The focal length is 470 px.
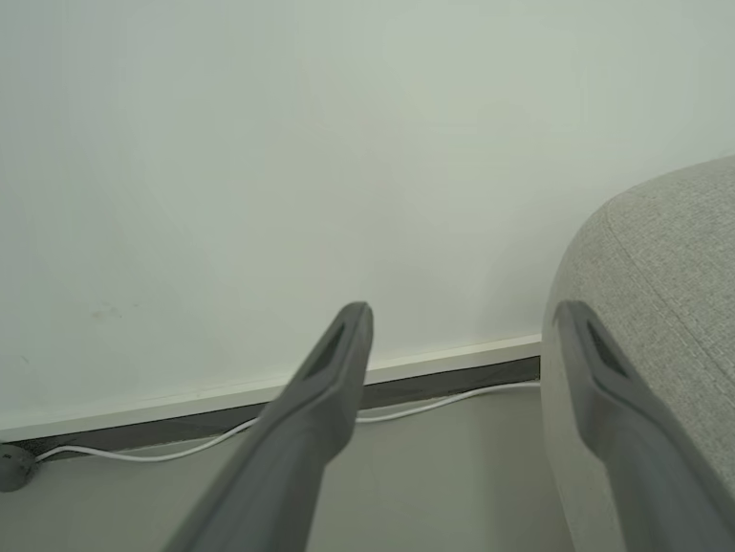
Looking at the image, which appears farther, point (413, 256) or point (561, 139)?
point (413, 256)

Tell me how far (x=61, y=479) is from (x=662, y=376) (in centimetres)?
67.8

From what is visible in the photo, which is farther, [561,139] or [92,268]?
[92,268]

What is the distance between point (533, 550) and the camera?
383 mm

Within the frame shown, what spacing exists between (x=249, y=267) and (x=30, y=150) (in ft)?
0.653

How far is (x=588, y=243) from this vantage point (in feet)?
0.865

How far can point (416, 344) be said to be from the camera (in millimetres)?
537

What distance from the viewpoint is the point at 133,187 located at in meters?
0.451

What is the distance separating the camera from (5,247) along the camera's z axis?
489 millimetres

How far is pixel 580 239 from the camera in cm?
27.7

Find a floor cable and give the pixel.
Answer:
(164, 457)

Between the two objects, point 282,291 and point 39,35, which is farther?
point 282,291

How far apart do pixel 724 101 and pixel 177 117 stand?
466mm

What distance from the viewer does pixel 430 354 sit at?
538 millimetres

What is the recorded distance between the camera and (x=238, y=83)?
1.296 feet

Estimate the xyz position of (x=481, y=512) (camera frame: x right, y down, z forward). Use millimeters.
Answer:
(105, 219, 425)

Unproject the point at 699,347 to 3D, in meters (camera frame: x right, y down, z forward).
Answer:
(0.124, 0.027, 0.160)

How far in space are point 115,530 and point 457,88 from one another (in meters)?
0.555
